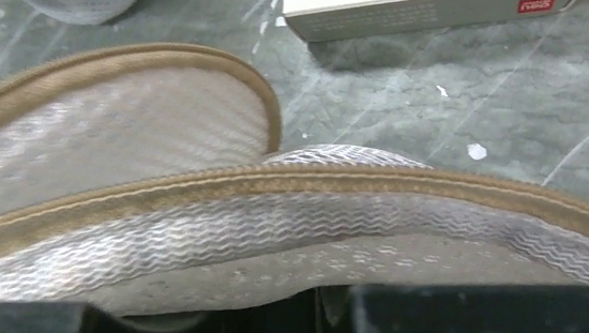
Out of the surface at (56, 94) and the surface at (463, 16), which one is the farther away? The surface at (463, 16).
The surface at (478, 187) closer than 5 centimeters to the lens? No.
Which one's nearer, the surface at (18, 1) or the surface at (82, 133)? The surface at (82, 133).
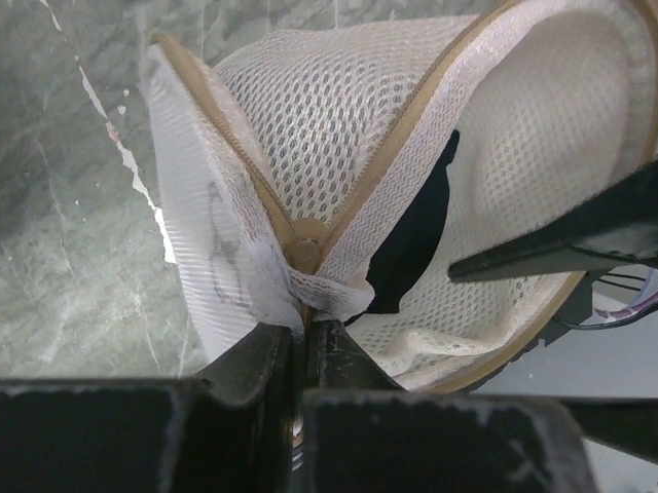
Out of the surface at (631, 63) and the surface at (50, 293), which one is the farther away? The surface at (50, 293).
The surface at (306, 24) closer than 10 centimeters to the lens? No.
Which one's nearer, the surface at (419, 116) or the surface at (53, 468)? The surface at (53, 468).
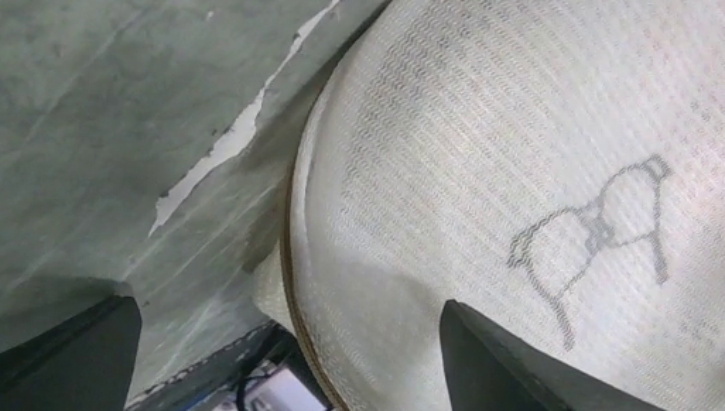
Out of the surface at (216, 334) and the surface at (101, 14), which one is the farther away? The surface at (216, 334).
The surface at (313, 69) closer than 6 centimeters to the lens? No.
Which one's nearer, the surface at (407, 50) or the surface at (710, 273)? The surface at (407, 50).
